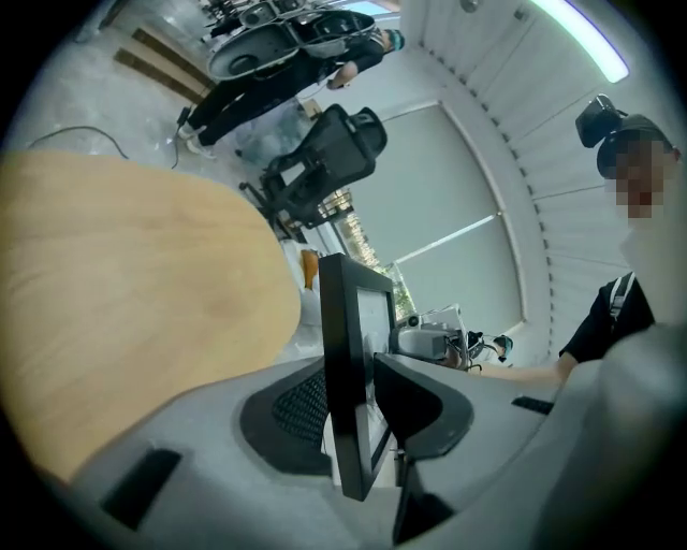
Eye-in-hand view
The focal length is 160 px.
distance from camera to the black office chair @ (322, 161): 865 mm
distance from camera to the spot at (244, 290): 358 mm
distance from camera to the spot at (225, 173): 1025 mm
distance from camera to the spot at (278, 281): 509 mm
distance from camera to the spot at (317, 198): 1005 mm
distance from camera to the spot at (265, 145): 1304 mm
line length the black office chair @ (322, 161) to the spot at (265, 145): 1042 mm
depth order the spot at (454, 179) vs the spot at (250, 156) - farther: the spot at (454, 179)
